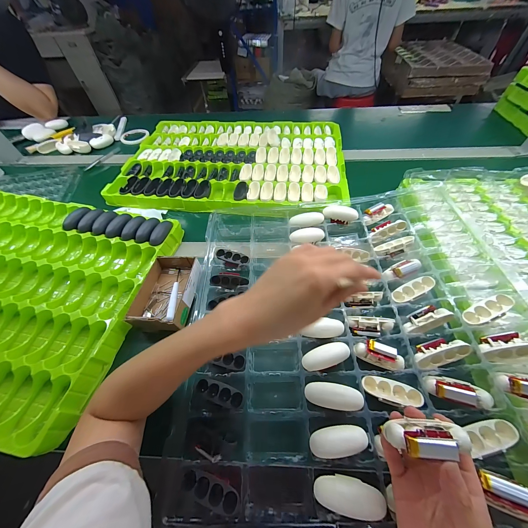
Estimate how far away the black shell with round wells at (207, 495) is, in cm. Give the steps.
Edge pixels: (182, 478), (238, 505)
Real span parallel to the image plane ≈ 6.5 cm
Span in pixels = √((238 − 182)² + (505 − 478)²) = 62 px
Focal length ≈ 220 px
Depth = focal length × real span / span in pixels = 220 × 6.5 / 62 = 23.1 cm
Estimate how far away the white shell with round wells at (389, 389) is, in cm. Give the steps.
Edge pixels: (361, 382), (424, 402)
Real span parallel to the image plane ≈ 8.1 cm
Span in pixels = √((424 − 361)² + (402 − 382)²) = 66 px
Depth = focal length × real span / span in pixels = 220 × 8.1 / 66 = 27.0 cm
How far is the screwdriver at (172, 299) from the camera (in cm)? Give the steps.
Edge pixels: (179, 270), (169, 322)
Real span parallel to the image plane ≈ 8.7 cm
Span in pixels = √((179 − 169)² + (322 − 270)²) = 53 px
Depth = focal length × real span / span in pixels = 220 × 8.7 / 53 = 36.1 cm
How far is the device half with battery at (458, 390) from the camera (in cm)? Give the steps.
Edge pixels: (423, 381), (494, 402)
Real span parallel to the image plane ≈ 8.6 cm
Span in pixels = √((494 − 423)² + (402 − 381)²) = 74 px
Depth = focal length × real span / span in pixels = 220 × 8.6 / 74 = 25.6 cm
